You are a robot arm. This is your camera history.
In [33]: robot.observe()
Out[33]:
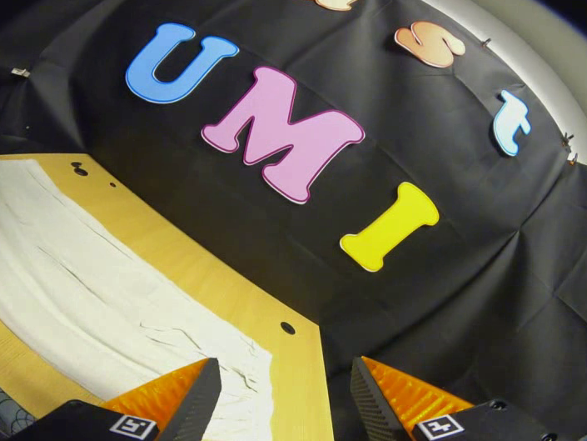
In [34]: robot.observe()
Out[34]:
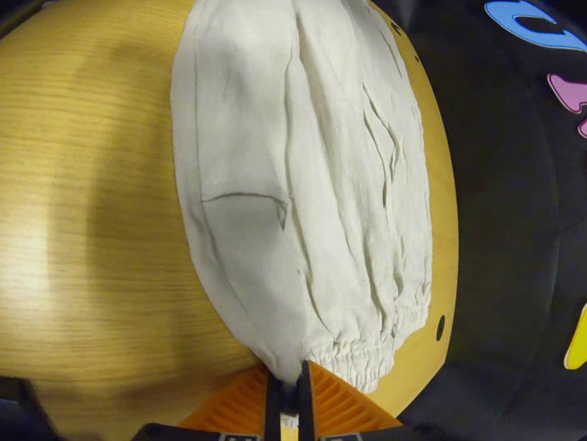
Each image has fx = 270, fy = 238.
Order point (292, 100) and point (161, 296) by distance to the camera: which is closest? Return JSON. {"answer": "point (161, 296)"}
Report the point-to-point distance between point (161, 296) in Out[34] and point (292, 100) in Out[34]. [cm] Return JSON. {"answer_cm": 14.2}
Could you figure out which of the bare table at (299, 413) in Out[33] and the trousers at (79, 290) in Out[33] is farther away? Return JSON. {"answer": "bare table"}
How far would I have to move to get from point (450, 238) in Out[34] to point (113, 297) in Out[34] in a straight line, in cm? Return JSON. {"answer_cm": 55.3}
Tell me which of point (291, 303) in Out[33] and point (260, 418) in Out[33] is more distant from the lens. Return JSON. {"answer": "point (291, 303) in Out[33]"}
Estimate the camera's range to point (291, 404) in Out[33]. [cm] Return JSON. {"answer_cm": 42.7}
